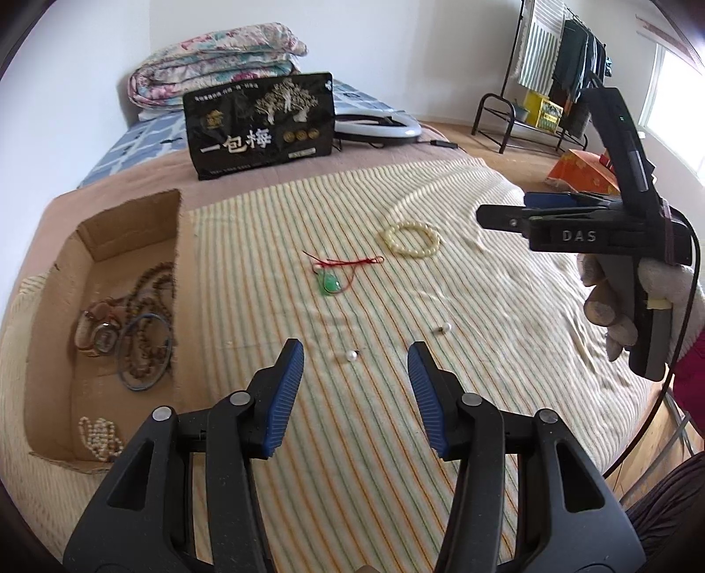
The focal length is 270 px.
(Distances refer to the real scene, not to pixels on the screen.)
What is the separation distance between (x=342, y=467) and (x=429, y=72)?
2099 millimetres

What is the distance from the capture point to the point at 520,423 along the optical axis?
0.065m

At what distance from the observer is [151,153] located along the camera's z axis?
465 millimetres

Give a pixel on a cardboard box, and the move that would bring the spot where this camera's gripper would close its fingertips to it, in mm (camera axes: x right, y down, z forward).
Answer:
[131, 229], offset (-256, -91, 103)

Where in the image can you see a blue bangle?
[143, 350]

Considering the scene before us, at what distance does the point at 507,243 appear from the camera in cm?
31.9

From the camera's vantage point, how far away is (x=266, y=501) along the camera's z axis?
0.414 feet

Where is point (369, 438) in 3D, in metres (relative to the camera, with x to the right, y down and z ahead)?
(0.011, 0.111, 0.164)

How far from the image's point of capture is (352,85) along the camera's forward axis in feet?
4.602

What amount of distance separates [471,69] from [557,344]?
2.175 m

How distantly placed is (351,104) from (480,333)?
2.779 ft

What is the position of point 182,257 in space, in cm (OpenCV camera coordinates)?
(-13.8, -1.7, 18.8)

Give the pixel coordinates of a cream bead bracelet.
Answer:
(410, 238)

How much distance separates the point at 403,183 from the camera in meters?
0.383

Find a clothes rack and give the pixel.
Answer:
[555, 74]

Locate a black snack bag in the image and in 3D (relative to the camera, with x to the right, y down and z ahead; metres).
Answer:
(261, 125), at (-0.142, -0.235, 0.353)

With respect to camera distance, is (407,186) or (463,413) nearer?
(463,413)

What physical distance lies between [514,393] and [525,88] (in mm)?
2368

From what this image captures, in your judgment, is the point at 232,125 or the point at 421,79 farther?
the point at 421,79

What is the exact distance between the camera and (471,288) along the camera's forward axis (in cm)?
26.4

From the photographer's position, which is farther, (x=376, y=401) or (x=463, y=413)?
(x=376, y=401)

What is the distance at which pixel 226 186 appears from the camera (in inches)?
13.90
